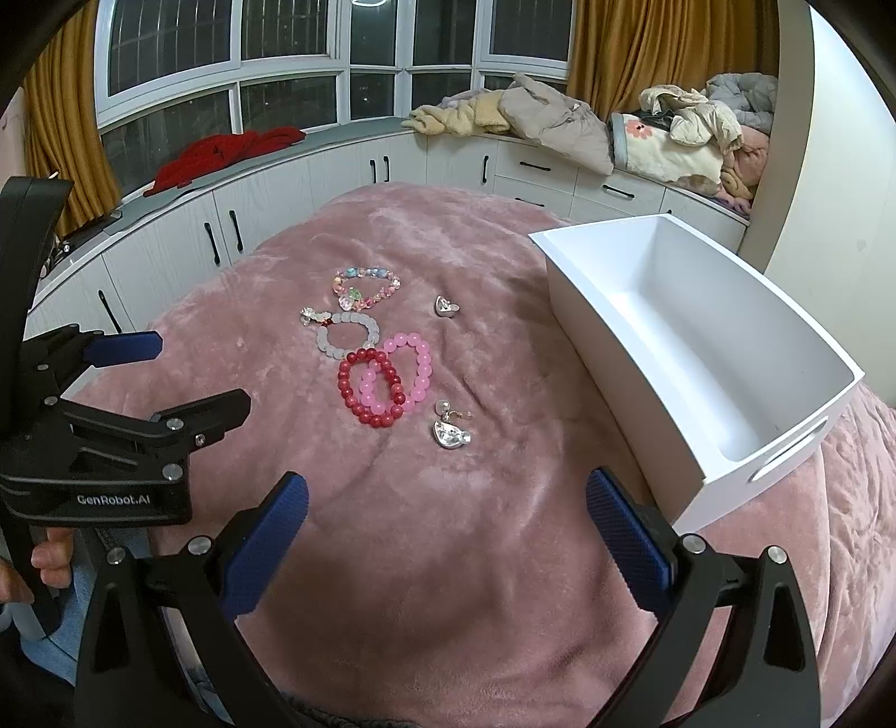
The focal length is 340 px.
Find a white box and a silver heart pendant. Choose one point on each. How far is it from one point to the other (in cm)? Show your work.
White box: pixel (723, 385), depth ≈ 24.9 cm
Silver heart pendant: pixel (449, 435), depth ≈ 25.1 cm
Gap across the image ≈ 26.2 cm
Depth gap = 25.1 - 24.9 = 0.2 cm
Total distance = √(gap across the image² + depth gap²) = √(26.2² + 0.2²) = 26.2 cm
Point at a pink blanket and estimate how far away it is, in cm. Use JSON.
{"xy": [443, 587], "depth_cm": 17.4}
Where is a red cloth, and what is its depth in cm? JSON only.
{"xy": [216, 153], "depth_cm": 77.6}
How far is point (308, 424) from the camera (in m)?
0.25
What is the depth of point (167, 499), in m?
0.07
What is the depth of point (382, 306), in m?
0.34
